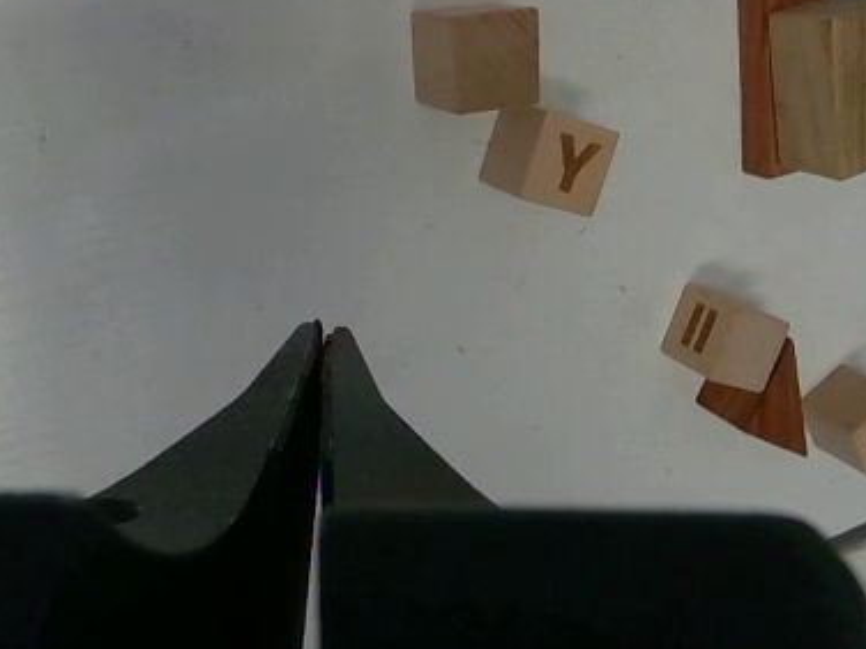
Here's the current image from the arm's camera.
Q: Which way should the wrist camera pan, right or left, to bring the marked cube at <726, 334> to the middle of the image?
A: right
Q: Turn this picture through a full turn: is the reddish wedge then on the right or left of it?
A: right
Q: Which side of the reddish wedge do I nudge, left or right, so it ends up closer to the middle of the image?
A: right
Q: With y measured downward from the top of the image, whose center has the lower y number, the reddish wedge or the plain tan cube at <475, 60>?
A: the plain tan cube
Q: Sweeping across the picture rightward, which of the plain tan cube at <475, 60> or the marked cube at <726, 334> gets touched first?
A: the plain tan cube
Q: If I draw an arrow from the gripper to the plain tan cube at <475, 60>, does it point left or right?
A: right
